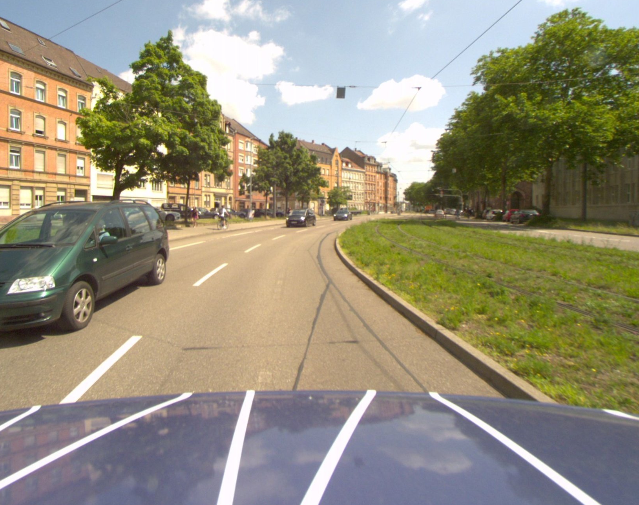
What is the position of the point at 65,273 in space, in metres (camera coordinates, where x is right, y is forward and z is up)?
(-3.23, 4.05, -0.29)

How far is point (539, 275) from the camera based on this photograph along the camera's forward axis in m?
9.26

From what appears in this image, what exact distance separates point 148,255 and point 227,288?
1.86m

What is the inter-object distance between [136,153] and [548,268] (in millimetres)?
21152

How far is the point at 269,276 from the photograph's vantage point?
881 cm

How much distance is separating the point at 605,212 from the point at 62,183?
5993 centimetres

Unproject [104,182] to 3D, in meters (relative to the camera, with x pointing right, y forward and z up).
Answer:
(-24.60, 36.36, 7.86)

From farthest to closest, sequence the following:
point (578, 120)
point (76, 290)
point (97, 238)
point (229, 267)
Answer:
1. point (578, 120)
2. point (229, 267)
3. point (97, 238)
4. point (76, 290)

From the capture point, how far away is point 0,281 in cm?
364

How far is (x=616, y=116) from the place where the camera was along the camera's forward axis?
2887 cm

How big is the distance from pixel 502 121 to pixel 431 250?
20865mm

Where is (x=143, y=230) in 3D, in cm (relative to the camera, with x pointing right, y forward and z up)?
(-347, 649, 41)

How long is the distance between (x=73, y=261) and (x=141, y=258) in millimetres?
1754

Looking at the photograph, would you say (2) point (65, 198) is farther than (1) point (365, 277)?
Yes

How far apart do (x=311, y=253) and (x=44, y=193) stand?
31.2 m

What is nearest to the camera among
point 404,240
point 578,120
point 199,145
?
point 404,240

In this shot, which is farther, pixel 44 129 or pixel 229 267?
pixel 44 129

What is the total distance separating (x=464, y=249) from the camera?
13674 millimetres

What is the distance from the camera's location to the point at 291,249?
14.5 meters

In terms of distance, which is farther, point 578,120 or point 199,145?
point 578,120

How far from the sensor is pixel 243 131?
230 ft

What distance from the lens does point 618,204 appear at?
4481cm

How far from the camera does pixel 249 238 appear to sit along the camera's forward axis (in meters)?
20.3
